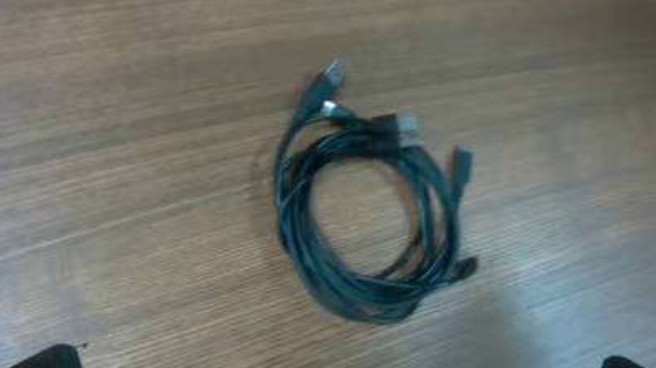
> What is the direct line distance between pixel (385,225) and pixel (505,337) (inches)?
My estimate is 4.1in.
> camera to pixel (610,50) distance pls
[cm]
Looks like 46.4cm.
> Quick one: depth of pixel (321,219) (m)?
Depth: 0.329m.
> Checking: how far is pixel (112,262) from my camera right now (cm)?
Pixel (112,262) sits about 28.8cm away.
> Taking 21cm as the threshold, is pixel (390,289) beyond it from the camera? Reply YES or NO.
YES
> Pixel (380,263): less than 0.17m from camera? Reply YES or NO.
NO
